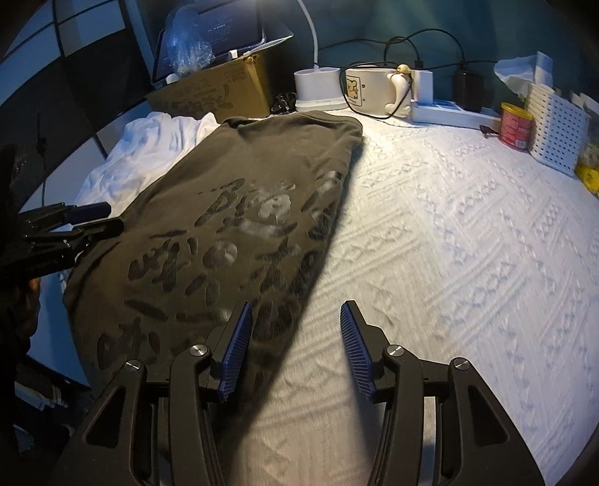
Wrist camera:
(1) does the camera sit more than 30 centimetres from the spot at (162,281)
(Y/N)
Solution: N
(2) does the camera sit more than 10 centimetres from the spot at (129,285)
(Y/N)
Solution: Y
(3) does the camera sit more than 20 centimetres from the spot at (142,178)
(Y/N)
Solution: Y
